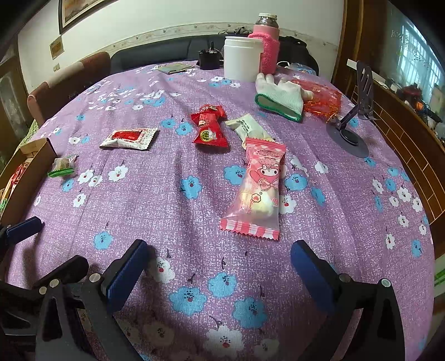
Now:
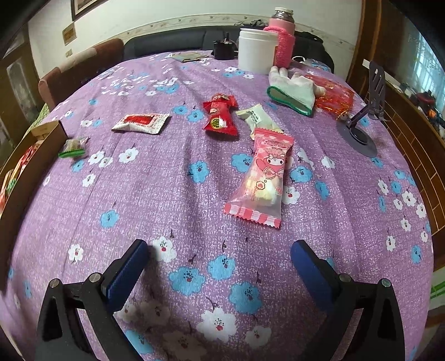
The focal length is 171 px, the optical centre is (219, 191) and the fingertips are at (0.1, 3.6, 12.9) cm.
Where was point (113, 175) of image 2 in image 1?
[103, 195]
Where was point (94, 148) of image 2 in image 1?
[83, 166]
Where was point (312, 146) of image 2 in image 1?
[304, 152]
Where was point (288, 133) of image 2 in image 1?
[279, 141]
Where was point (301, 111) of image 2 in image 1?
[290, 117]
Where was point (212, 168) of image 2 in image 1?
[204, 184]
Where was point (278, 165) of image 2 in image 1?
[273, 176]
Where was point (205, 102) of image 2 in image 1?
[193, 114]
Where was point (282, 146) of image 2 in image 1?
[275, 155]
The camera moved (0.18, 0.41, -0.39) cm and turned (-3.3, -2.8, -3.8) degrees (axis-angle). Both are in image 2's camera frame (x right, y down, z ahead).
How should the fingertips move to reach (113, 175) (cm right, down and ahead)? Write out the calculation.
Same point in image 1: (103, 195)
Lens distortion: too large to triangulate
Estimated depth ≈ 15.0 cm
Right of the camera ≈ -10.9 cm
Down from the camera ≈ -1.6 cm
Offset = (right, down, depth) - fingertips = (-10.9, -1.6, 15.0) - (0.1, 3.6, 12.9) = (-11.0, -5.2, 2.1) cm
Between the fingers? no
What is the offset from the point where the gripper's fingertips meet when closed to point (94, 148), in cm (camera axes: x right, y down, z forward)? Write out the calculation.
Same point in image 1: (83, 166)
Lens distortion: too large to triangulate
Estimated depth ≈ 17.8 cm
Right of the camera ≈ -16.7 cm
Down from the camera ≈ -5.8 cm
Offset = (right, down, depth) - fingertips = (-16.7, -5.8, 17.8) - (0.1, 3.6, 12.9) = (-16.8, -9.4, 4.9) cm
Between the fingers? no
